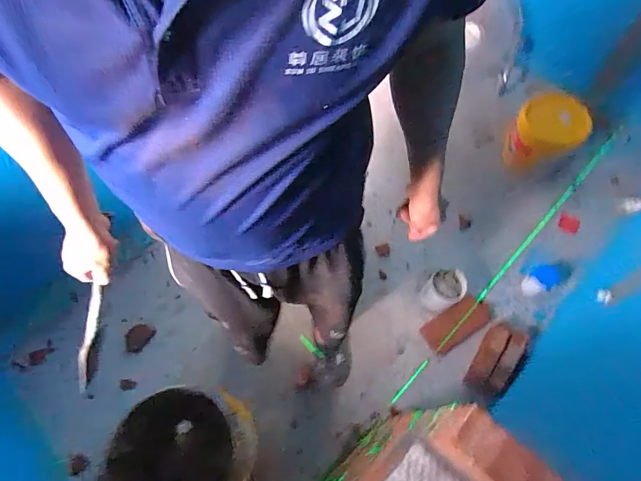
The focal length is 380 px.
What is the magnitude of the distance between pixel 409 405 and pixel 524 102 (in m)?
1.204

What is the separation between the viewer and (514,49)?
1.521 meters

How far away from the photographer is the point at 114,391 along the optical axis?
49.95 inches

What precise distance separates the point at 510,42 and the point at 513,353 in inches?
47.98

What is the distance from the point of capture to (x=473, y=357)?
1212 millimetres

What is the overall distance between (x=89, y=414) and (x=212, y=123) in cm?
134.5

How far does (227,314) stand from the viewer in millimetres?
754

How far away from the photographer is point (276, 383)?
1219 millimetres

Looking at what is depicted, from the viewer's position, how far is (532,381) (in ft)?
4.752

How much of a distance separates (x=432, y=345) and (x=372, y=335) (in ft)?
0.665

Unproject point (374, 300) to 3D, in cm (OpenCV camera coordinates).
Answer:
(19.7, 21.8, 137.7)

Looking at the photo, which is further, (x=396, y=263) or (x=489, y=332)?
(x=396, y=263)

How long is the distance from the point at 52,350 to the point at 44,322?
10.6cm

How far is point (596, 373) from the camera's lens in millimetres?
1224

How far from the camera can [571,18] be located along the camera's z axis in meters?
1.417

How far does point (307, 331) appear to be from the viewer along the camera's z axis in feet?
4.226

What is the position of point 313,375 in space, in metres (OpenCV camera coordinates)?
(-0.024, 0.441, 1.239)

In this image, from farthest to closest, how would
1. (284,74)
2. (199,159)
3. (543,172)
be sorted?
(543,172) > (199,159) > (284,74)

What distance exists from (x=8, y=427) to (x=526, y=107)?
2021mm

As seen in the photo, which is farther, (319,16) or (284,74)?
(284,74)

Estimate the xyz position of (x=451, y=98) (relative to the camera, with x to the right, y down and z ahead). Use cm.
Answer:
(17.2, -18.6, 50.0)

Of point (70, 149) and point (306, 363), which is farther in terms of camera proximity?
point (306, 363)

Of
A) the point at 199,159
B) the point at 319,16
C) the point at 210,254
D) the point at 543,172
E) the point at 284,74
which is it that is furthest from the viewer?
the point at 543,172
